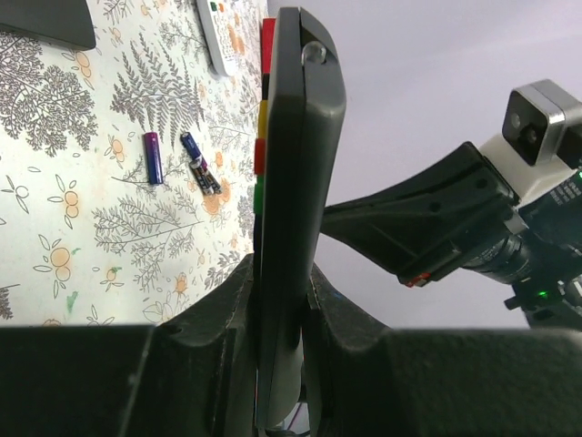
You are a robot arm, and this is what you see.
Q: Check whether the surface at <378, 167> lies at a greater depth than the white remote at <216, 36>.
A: Yes
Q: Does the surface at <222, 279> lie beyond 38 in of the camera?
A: No
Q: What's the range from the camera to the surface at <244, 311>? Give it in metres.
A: 0.087 m
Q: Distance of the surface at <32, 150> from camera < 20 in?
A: Yes
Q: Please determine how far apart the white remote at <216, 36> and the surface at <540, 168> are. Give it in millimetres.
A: 356 mm
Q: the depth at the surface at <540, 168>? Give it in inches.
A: 9.1 in
